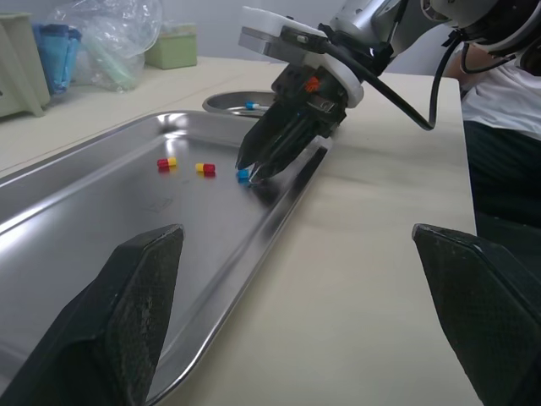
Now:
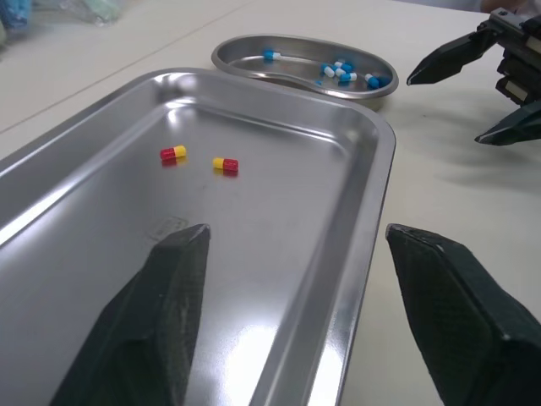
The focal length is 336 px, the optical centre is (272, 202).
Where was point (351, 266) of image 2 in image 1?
[280, 208]
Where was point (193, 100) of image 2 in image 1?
[185, 132]
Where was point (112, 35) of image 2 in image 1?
[129, 98]
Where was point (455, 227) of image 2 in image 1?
[376, 201]
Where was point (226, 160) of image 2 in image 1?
[205, 164]
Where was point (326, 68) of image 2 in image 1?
hidden
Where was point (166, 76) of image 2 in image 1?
[166, 116]
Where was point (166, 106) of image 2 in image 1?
[165, 136]
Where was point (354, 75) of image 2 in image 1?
hidden
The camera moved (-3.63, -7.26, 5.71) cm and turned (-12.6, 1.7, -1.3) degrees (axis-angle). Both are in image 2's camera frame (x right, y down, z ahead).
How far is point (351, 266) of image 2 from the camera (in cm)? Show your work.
In image 1: (280, 208)
Lens distortion: small
With the camera's turn undone = (280, 208) rotated by (12.6, -1.7, 1.3) degrees = (271, 133)
Shift in y = 133 − 266 = -133 px
Pixels from centre = 133 − 202 = -69 px
Depth = (focal length × move down − pixels from centre × move ahead) / shift = (336 × (-7.26) − (-69) × 5.71) / (-133) = (-2439.36 − (-393.99)) / (-133) = -2045.37 / (-133) = 15.4 cm
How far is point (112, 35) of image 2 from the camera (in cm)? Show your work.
In image 1: (129, 98)
Lens distortion: small
With the camera's turn undone = (129, 98) rotated by (12.6, -1.7, 1.3) degrees = (105, 3)
Shift in y = 3 − 35 = -32 px
Pixels from centre = 3 − 202 = -199 px
Depth = (focal length × move down − pixels from centre × move ahead) / shift = (336 × (-7.26) − (-199) × 5.71) / (-32) = (-2439.36 − (-1136.29)) / (-32) = -1303.07 / (-32) = 40.7 cm
